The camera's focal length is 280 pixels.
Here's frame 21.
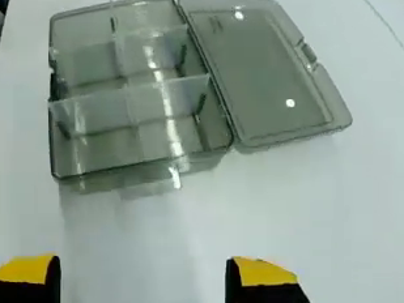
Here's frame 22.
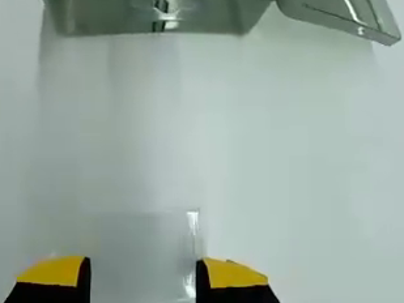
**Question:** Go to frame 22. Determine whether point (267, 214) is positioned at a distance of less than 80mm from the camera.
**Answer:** nope

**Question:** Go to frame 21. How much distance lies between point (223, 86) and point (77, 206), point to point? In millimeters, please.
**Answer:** 144mm

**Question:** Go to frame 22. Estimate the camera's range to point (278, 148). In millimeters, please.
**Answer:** 149mm

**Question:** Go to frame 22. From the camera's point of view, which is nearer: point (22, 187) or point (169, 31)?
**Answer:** point (22, 187)

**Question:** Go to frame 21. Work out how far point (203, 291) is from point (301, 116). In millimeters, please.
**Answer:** 153mm

